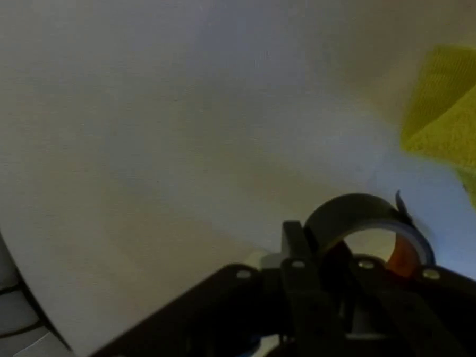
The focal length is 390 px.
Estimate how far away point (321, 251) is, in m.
0.146
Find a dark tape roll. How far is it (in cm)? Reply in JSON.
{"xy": [354, 213], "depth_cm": 15.1}
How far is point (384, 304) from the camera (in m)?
0.099
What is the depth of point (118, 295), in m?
0.675
